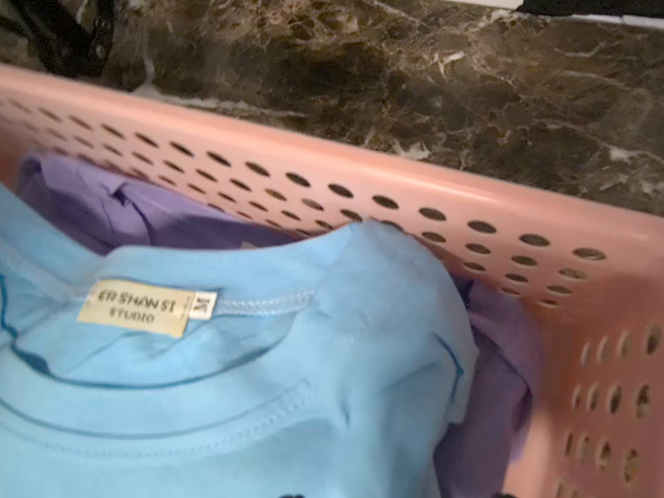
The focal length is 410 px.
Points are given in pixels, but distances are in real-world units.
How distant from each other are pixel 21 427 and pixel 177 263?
0.077 meters

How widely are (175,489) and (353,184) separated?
0.371 ft

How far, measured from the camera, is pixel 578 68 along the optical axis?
19.8 cm

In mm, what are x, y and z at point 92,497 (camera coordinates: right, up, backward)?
(-81, -81, -151)

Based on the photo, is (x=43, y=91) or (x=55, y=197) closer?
(x=43, y=91)

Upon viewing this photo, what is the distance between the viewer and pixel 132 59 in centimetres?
28.4

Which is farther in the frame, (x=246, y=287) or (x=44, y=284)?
(x=44, y=284)

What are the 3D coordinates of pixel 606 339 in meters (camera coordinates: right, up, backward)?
(0.086, -0.026, -0.116)

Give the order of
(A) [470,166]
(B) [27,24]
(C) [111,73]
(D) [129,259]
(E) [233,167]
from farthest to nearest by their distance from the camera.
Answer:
(C) [111,73]
(B) [27,24]
(A) [470,166]
(D) [129,259]
(E) [233,167]

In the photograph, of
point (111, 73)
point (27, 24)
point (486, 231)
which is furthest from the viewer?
point (111, 73)

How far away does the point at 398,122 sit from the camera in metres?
0.218

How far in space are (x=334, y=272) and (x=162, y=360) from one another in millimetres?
73

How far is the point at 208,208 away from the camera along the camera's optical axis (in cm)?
19.5

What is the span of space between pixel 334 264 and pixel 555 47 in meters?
0.166

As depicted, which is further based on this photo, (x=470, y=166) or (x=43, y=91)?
(x=470, y=166)

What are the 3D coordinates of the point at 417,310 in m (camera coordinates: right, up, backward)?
(0.028, -0.019, -0.127)

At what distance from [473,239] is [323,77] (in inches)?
6.04

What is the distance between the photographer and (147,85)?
0.274 meters

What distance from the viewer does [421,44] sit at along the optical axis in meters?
0.229

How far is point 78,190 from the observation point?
0.699 feet

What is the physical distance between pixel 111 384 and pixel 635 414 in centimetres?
17.3

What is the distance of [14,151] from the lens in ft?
0.780

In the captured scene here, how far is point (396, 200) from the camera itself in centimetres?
12.4
